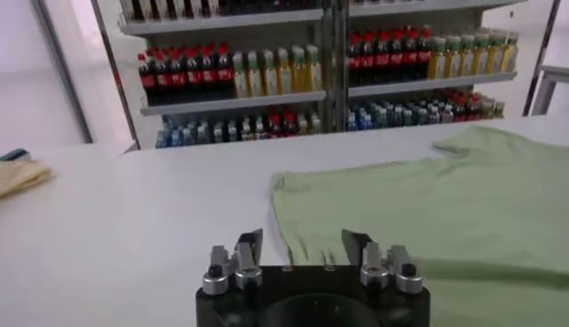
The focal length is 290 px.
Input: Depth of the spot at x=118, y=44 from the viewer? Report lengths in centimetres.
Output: 126.1 cm.
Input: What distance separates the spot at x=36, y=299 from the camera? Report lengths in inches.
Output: 12.0 in.
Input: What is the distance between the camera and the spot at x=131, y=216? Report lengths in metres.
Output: 0.430 m.
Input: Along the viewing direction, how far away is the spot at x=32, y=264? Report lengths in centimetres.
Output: 35.0 cm.
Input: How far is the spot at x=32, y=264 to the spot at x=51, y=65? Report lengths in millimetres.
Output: 2047 mm.
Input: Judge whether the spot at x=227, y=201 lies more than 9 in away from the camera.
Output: Yep.
